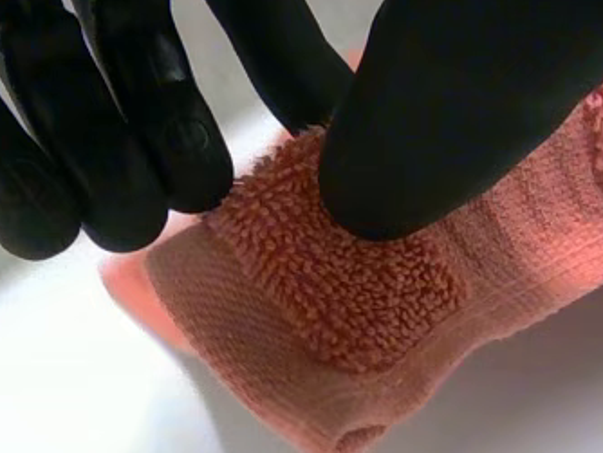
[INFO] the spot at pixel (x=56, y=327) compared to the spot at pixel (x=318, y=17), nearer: the spot at pixel (x=56, y=327)
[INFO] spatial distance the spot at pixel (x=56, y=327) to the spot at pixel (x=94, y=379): 105 millimetres
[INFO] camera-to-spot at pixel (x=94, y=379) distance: 333 millimetres
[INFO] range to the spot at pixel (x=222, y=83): 605 millimetres
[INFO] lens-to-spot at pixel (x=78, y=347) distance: 378 millimetres
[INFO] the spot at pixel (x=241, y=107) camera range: 614 millimetres
